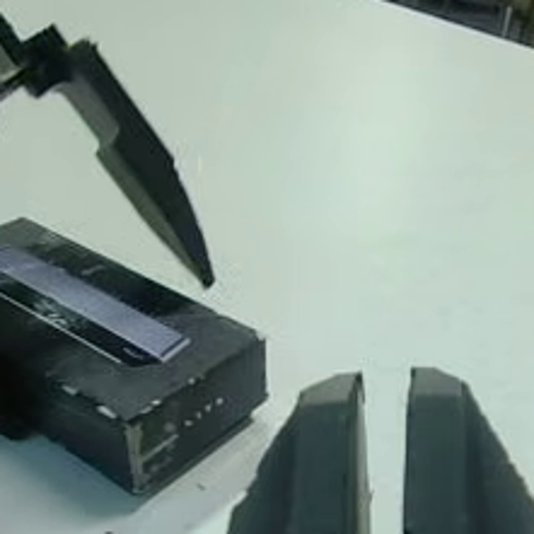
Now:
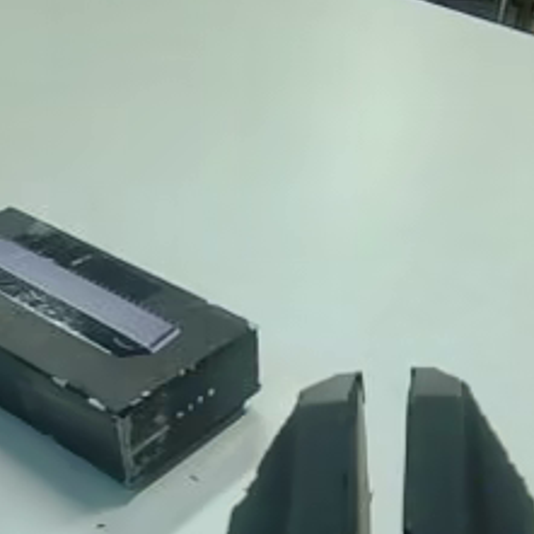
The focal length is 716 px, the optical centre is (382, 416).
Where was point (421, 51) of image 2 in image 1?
[427, 65]
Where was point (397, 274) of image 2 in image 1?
[402, 285]
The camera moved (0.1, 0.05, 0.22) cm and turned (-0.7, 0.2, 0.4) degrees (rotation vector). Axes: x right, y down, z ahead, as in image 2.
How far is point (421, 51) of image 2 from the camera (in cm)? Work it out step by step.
Match in image 1: (427, 65)
Lens distortion: small
Corrected for the turn = (427, 65) rotated by (0.7, -0.2, -0.4) degrees = (422, 54)
Parallax in y = 54 - 51 = 3 px, too small to triangulate
Depth by eye ≈ 55.4 cm
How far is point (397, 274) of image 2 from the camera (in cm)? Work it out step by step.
Match in image 1: (402, 285)
Lens distortion: small
Corrected for the turn = (402, 285) rotated by (0.7, -0.2, -0.4) degrees = (399, 276)
Parallax in x = 399 - 397 = 2 px, too small to triangulate
Depth by eye ≈ 30.5 cm
